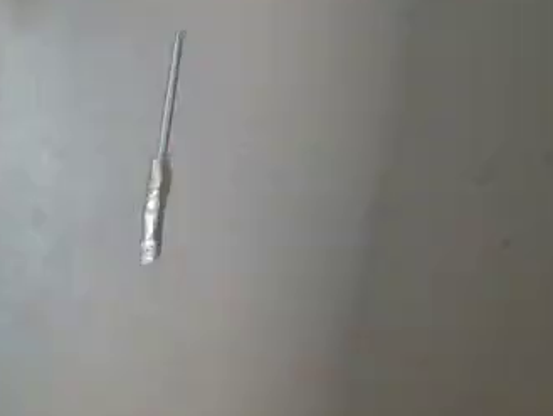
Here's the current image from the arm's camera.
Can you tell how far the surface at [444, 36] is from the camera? 483 millimetres
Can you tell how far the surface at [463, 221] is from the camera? 508 millimetres
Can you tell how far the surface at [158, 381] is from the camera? 593 millimetres
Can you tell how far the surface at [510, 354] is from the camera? 521 millimetres
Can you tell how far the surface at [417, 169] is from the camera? 507 millimetres
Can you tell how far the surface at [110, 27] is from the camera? 536 millimetres
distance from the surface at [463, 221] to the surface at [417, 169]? 55 millimetres
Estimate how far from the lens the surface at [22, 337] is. 612 millimetres
